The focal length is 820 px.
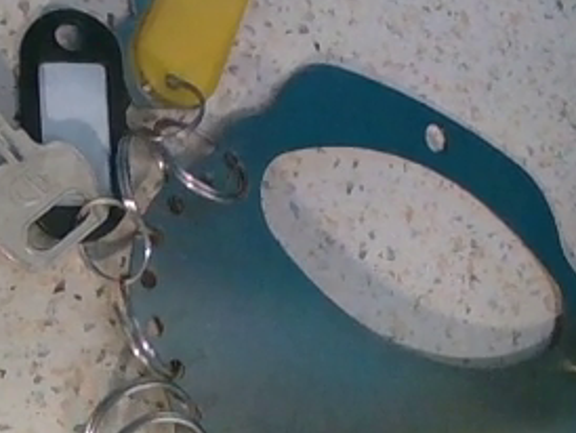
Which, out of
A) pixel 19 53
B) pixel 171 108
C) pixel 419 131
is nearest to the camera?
pixel 19 53

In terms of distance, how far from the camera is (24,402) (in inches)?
5.91

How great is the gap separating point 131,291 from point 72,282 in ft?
0.043

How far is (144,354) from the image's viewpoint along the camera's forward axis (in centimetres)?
16.8

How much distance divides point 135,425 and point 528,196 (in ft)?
0.487

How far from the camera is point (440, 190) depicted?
235mm

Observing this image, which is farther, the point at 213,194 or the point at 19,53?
the point at 213,194

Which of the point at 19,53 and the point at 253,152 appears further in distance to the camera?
the point at 253,152

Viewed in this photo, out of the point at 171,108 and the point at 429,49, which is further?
the point at 429,49

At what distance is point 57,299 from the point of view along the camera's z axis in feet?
0.517

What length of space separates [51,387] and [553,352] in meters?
0.156

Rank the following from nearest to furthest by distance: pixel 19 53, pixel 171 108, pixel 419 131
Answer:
pixel 19 53 → pixel 171 108 → pixel 419 131

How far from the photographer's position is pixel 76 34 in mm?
167

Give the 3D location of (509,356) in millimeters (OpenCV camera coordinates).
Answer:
(61, 39, 242)

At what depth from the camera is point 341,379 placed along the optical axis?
0.198 metres

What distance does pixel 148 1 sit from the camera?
0.181 meters

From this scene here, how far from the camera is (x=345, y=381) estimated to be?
0.198 metres

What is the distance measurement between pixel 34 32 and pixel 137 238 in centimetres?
4.8

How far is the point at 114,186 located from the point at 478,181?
0.118 meters

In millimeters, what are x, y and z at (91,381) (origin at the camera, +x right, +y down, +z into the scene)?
(-39, 33, 160)

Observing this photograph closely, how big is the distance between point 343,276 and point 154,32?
7.6 cm

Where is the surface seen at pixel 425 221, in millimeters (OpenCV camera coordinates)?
(36, 1, 229)

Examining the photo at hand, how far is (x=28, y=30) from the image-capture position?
16.1 centimetres
